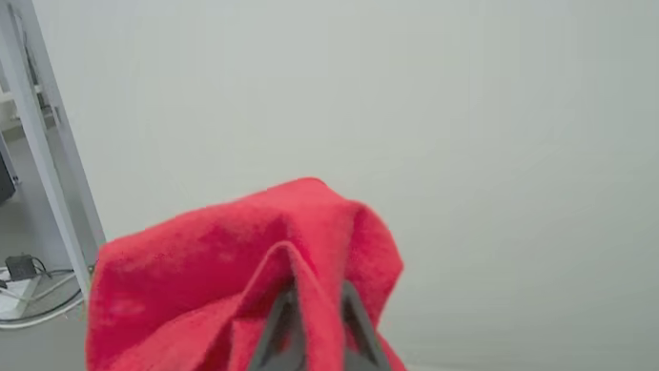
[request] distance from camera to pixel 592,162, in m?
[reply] That's 0.518 m.
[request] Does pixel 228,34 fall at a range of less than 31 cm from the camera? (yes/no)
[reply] No.
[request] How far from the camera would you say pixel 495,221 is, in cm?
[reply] Roughly 57.3 cm.
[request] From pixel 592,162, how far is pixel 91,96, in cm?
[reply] About 64.2 cm, straight-line.
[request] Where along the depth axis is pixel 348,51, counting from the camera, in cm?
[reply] Depth: 55.3 cm.
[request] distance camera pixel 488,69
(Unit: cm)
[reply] The camera is 51.8 cm from pixel 488,69.
